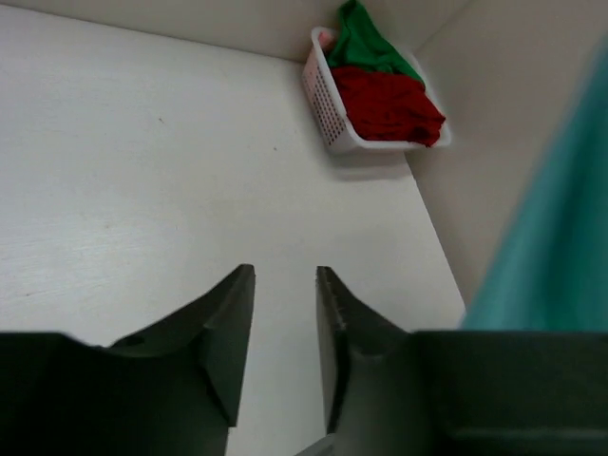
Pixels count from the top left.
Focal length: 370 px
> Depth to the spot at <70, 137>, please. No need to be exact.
Somewhere near 49 cm.
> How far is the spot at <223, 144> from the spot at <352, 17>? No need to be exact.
They're about 38 cm apart.
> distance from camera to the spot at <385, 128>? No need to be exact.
It's about 73 cm away.
